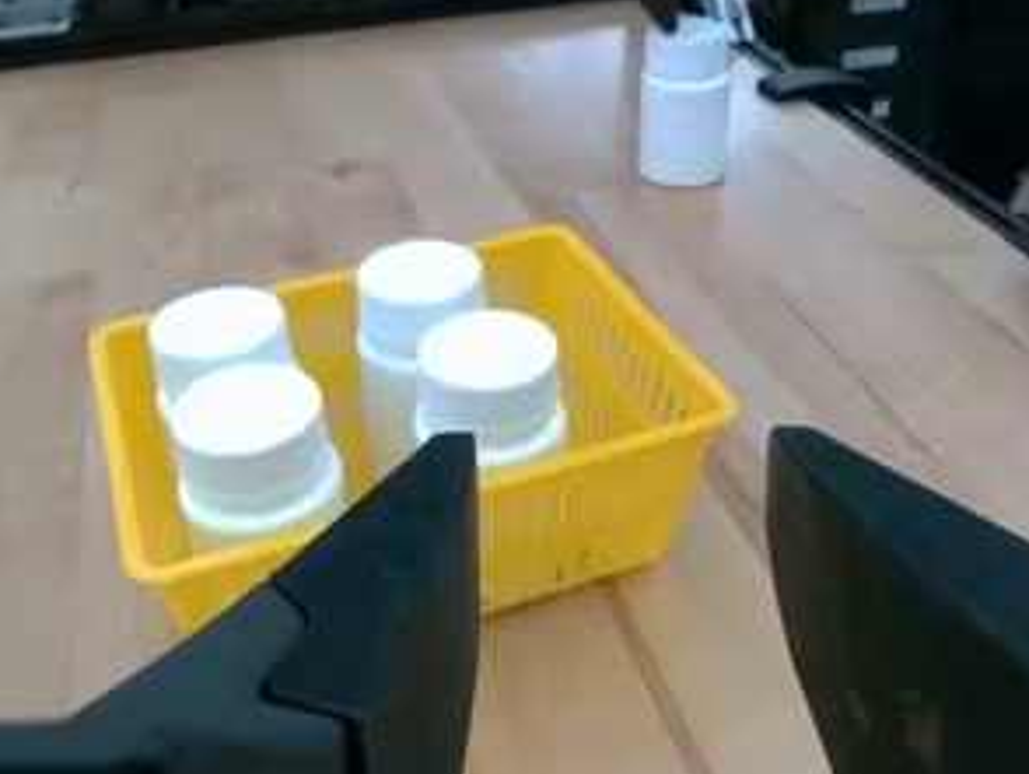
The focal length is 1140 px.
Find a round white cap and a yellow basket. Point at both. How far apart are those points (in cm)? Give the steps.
Round white cap: at (488, 383), depth: about 27.0 cm
Yellow basket: at (582, 516), depth: about 28.1 cm
Offset across the image: about 4.1 cm
Depth offset = 28.1 - 27.0 = 1.1 cm
Total distance = sqrt(offset across the image^2 + depth offset^2) = sqrt(4.1^2 + 1.1^2) = 4.2 cm
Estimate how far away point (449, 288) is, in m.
0.301
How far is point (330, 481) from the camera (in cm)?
26.7
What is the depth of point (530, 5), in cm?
76.3
